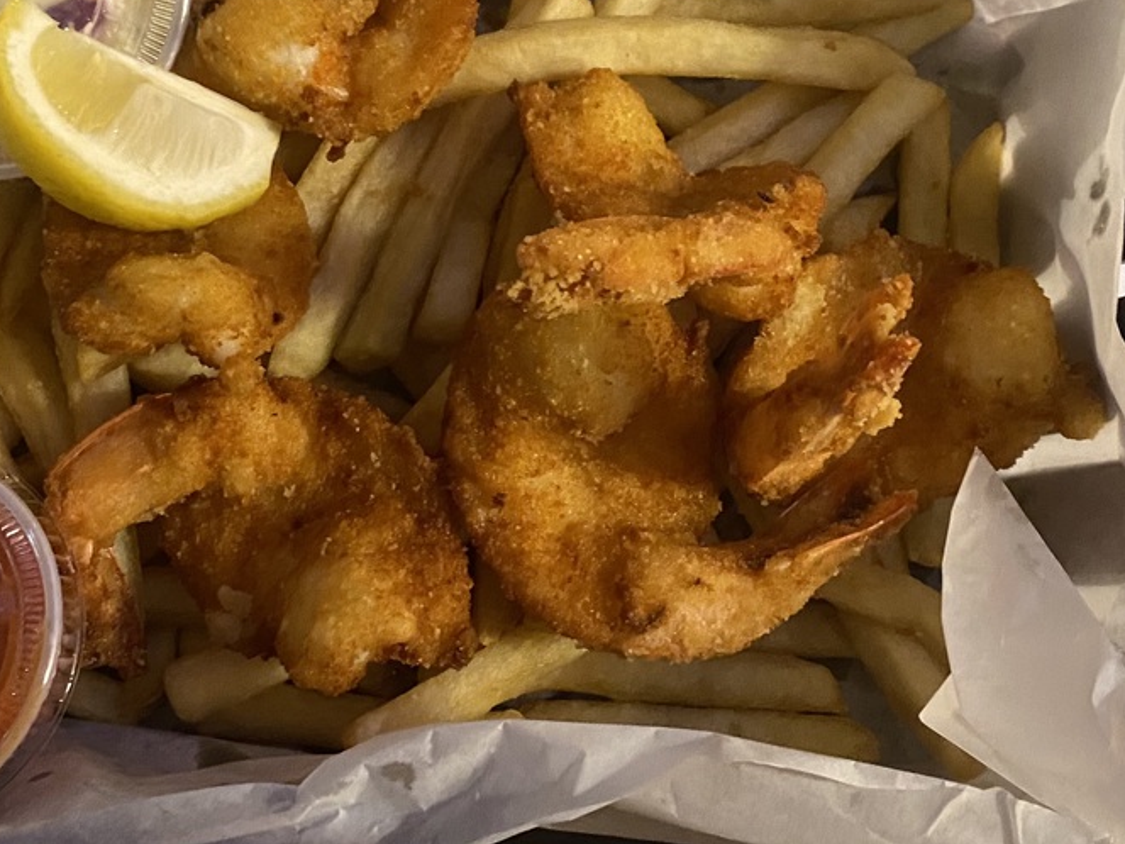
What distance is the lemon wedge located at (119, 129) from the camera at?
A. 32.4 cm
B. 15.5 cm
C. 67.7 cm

A.

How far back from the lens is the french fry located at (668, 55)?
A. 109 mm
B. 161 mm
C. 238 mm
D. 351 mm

D.

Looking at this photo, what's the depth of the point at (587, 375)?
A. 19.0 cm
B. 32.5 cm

B.

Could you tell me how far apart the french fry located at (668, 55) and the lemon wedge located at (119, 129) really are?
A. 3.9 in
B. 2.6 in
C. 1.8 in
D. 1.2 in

A.

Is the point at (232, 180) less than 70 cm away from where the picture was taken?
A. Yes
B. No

A.

